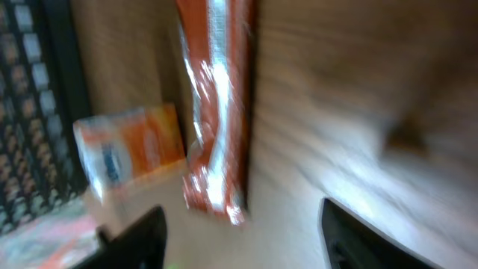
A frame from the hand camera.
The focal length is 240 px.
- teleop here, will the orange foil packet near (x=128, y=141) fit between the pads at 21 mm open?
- nope
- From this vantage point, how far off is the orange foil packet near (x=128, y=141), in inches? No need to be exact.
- Roughly 7 in.
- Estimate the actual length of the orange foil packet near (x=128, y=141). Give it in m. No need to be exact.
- 0.07 m, roughly.
